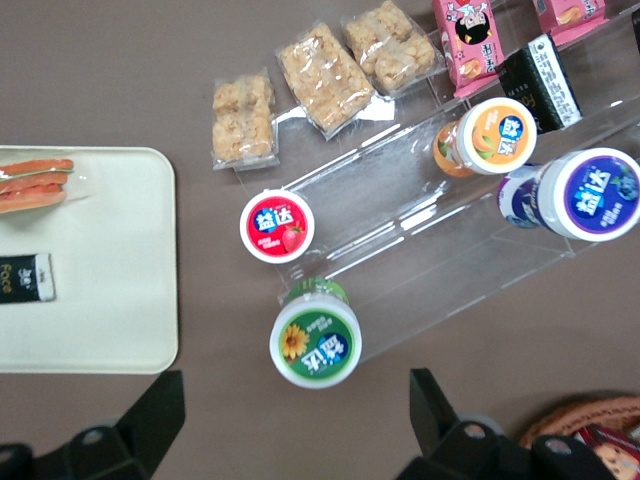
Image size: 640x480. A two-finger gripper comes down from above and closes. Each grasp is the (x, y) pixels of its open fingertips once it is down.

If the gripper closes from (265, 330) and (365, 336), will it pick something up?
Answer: Yes

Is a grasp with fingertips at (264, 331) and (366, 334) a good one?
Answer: Yes

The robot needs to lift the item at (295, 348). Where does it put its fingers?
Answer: [[259, 326], [372, 330]]

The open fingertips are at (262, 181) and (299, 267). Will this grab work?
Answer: No

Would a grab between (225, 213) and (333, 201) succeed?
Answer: Yes

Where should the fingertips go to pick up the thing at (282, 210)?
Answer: [[226, 213], [336, 220]]

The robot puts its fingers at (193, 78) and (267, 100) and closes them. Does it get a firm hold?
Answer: No

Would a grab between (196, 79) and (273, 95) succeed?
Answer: No

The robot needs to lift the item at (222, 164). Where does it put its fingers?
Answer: [[206, 110], [284, 128]]

